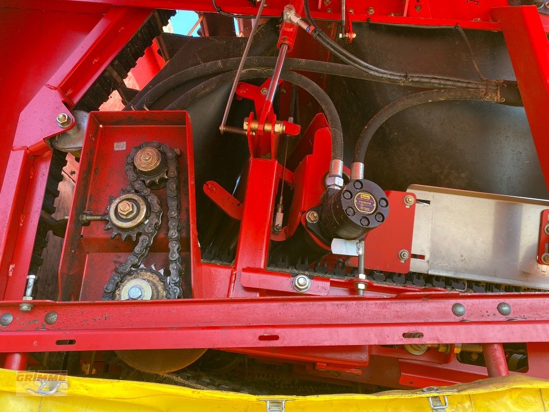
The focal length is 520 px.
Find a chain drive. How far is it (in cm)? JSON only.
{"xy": [153, 223], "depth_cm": 107.6}
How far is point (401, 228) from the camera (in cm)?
122.8
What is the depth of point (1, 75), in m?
1.26
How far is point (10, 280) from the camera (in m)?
1.05
